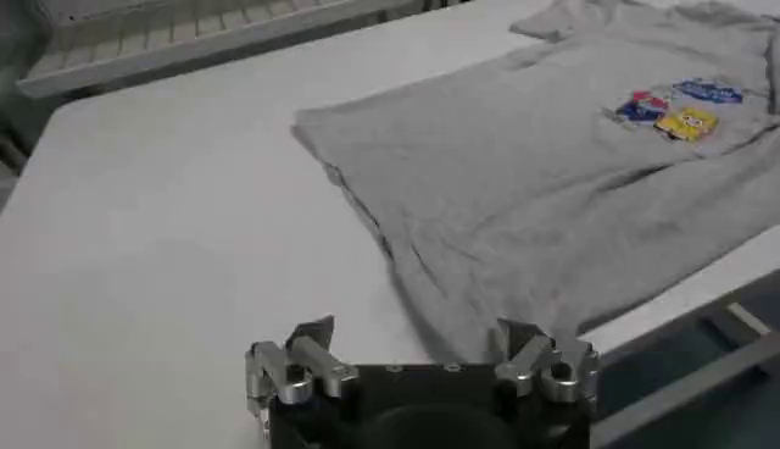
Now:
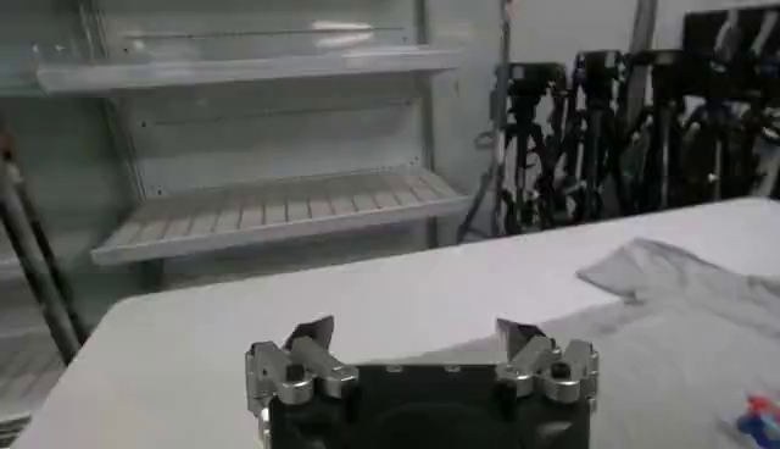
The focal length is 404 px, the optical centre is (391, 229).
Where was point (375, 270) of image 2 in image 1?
[314, 48]
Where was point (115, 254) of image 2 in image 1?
[46, 82]
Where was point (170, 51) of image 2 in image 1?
out of view
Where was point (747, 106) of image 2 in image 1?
out of view
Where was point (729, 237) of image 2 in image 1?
out of view
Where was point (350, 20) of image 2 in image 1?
out of view
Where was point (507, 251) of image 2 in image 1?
[445, 17]
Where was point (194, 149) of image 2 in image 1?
out of view
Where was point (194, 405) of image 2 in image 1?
[158, 163]
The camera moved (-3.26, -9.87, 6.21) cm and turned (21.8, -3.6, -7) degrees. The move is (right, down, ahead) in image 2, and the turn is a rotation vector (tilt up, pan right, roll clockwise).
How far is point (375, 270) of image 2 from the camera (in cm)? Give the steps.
In image 1: (314, 48)
Lens distortion: small
With the camera's turn undone = (314, 48) rotated by (-21.8, 3.6, 7) degrees = (357, 207)
Parallax in y = 207 − 270 = -63 px
Pixels from centre = 207 − 229 = -22 px
Depth = (focal length × move down − pixels from centre × move ahead) / parallax = (404 × (-9.87) − (-22) × 6.21) / (-63) = (-3987.48 − (-136.62)) / (-63) = -3850.86 / (-63) = 61.1 cm
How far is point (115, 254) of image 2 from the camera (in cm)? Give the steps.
In image 1: (46, 82)
Lens distortion: small
With the camera's turn undone = (46, 82) rotated by (-21.8, 3.6, 7) degrees = (120, 210)
Parallax in y = 210 − 254 = -44 px
Pixels from centre = 210 − 229 = -19 px
Depth = (focal length × move down − pixels from centre × move ahead) / parallax = (404 × (-9.87) − (-19) × 6.21) / (-44) = (-3987.48 − (-117.99)) / (-44) = -3869.49 / (-44) = 87.9 cm
